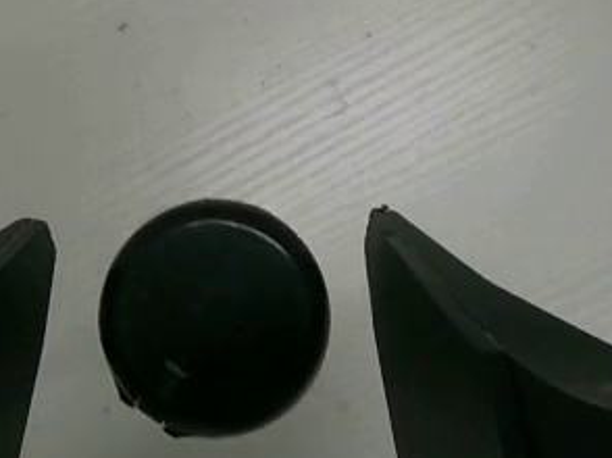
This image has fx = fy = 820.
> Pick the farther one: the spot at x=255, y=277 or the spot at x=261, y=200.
spot at x=261, y=200
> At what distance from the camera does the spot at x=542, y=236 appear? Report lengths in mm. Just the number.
254
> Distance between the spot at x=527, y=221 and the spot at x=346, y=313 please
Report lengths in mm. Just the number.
61
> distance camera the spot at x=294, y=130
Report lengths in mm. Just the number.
253
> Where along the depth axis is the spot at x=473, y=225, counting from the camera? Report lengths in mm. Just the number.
253
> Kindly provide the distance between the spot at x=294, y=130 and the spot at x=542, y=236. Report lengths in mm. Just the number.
81
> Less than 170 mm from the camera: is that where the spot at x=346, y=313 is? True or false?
False
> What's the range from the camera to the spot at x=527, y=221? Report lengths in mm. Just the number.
254
